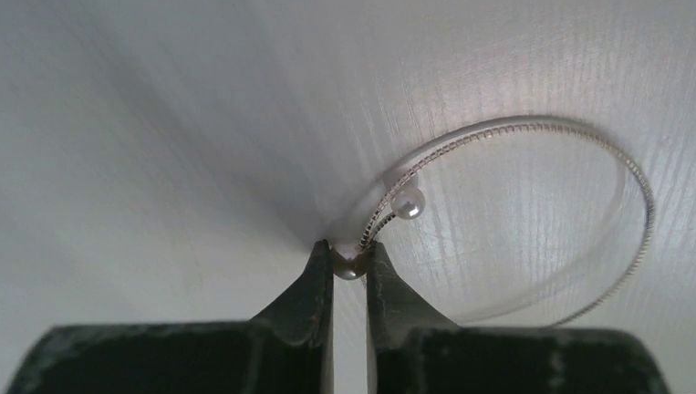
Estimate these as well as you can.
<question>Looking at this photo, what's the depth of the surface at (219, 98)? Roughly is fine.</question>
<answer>0.11 meters</answer>
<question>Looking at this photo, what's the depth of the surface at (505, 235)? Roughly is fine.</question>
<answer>0.15 meters</answer>
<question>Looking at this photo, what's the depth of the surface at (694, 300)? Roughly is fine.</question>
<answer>0.19 meters</answer>
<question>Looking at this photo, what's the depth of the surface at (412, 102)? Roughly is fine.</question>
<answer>0.11 meters</answer>
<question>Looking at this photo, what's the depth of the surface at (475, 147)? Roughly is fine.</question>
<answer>0.13 meters</answer>
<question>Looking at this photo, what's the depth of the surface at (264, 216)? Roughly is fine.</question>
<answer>0.14 meters</answer>
